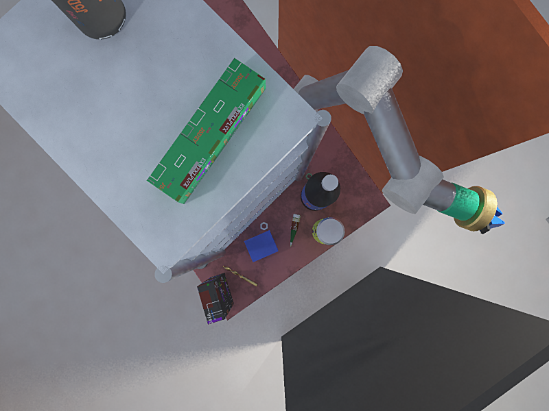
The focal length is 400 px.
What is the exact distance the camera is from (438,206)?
702 millimetres

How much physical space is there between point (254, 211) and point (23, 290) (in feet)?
4.77

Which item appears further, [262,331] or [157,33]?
[262,331]

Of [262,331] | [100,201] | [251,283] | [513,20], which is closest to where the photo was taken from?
[100,201]

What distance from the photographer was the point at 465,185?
1830mm

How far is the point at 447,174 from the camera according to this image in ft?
6.02

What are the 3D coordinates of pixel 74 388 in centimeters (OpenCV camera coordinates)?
(-88.8, 81.5, 177.0)

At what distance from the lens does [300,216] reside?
1.04 metres

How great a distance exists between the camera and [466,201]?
27.49 inches

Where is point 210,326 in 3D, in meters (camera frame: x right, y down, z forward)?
(-0.288, 0.543, 1.788)

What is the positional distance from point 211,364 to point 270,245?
104.3 cm

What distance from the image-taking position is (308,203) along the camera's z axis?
36.76 inches

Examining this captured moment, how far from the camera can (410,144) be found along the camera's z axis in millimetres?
658

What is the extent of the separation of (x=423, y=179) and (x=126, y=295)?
1.52 metres

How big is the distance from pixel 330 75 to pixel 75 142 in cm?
107.1

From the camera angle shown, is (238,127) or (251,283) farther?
(251,283)

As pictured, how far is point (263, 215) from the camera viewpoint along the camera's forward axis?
1.05 m
